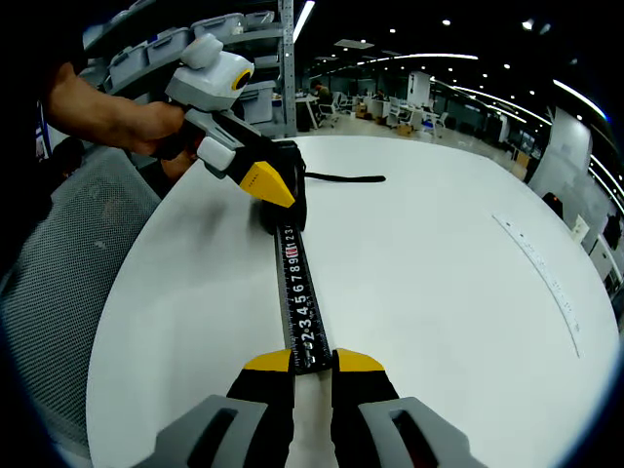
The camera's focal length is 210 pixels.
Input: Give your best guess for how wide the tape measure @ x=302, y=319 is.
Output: approx. 24 mm
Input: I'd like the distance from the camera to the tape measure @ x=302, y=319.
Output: approx. 128 mm
